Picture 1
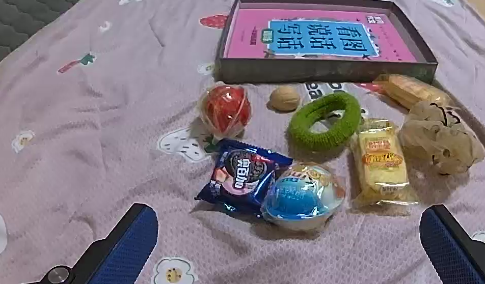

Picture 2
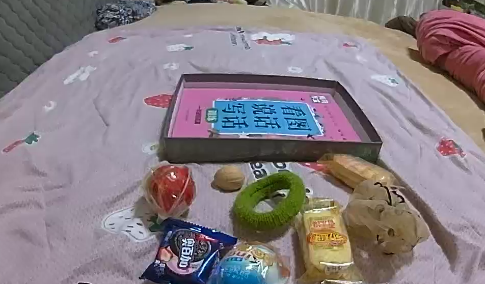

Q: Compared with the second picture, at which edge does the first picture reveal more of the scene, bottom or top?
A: bottom
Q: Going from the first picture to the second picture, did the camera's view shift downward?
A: no
